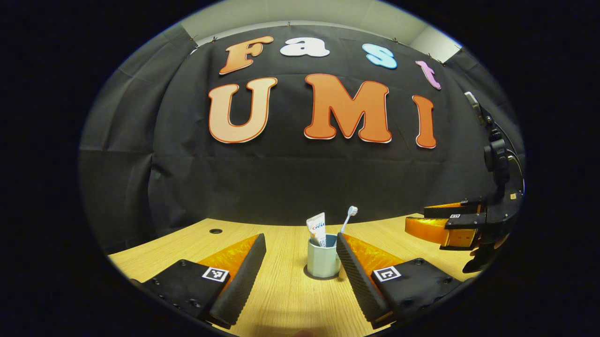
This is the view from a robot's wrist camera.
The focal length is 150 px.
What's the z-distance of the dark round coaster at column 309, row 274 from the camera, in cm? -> About 28.1cm
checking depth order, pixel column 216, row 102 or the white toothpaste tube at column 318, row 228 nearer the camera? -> The white toothpaste tube at column 318, row 228
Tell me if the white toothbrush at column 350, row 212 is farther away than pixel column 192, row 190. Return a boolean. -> False
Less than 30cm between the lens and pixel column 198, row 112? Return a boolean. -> False
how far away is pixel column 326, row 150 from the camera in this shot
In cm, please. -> About 55.4cm
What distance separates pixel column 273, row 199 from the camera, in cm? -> About 58.4cm
